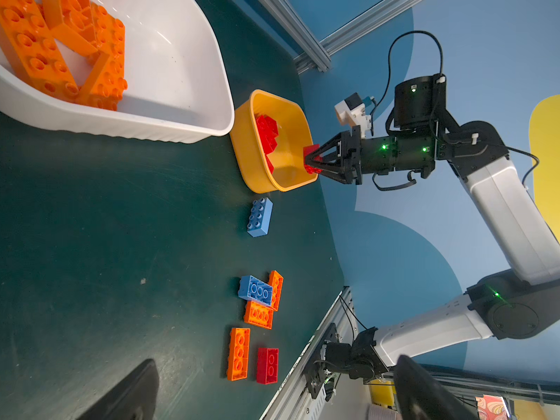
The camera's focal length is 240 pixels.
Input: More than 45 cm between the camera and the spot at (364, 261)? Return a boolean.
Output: True
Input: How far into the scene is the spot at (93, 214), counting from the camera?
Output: 22.0 cm
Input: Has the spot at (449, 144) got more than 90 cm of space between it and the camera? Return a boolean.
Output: False
